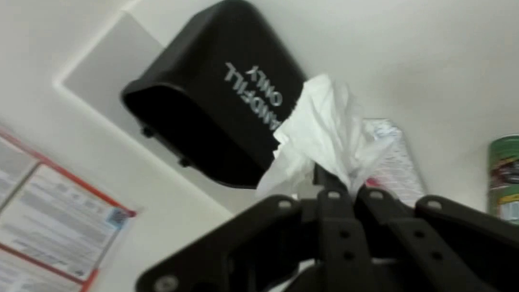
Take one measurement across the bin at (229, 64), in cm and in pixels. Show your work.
True span ≈ 19.6 cm
Opposite edges: (174, 153), (281, 42)
Span in pixels = √((281 − 174)² + (153 − 42)²) = 154 px
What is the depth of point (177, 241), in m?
0.56
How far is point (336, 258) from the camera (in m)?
0.09
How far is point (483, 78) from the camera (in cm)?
38.5
